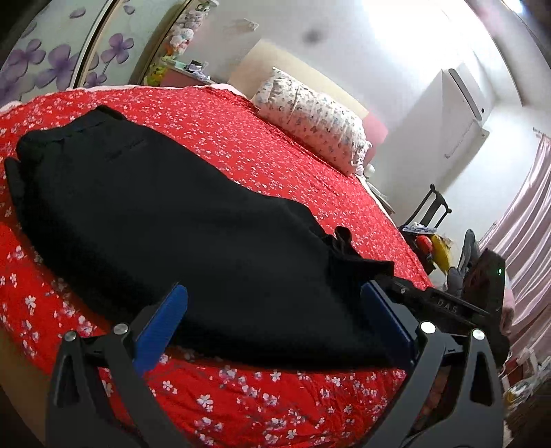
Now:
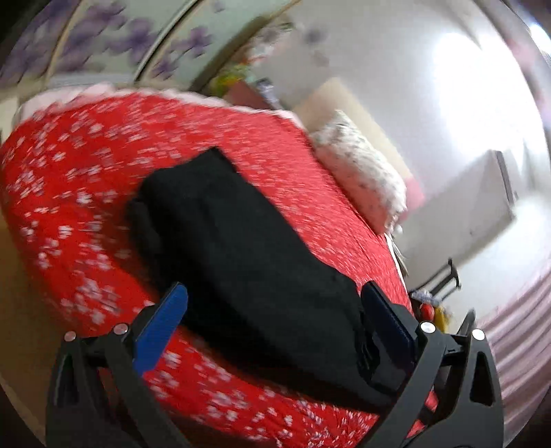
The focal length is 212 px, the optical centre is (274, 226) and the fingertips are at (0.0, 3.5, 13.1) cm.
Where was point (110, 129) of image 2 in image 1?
[12, 128]
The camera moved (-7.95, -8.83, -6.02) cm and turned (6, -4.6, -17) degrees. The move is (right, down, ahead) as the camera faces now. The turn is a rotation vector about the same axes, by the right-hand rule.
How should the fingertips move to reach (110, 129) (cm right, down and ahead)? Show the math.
Same point in image 1: (12, 128)
Lens distortion: too large to triangulate
Depth ~ 16.6 cm
Right of the camera ~ -18.5 cm
Down from the camera ~ -10.9 cm
From the fingertips = (right, down, depth) - fingertips = (-18.5, -10.9, 16.6) - (0.0, 3.5, 13.1) = (-18.5, -14.4, 3.5) cm
Is that point where the fingertips would close? no
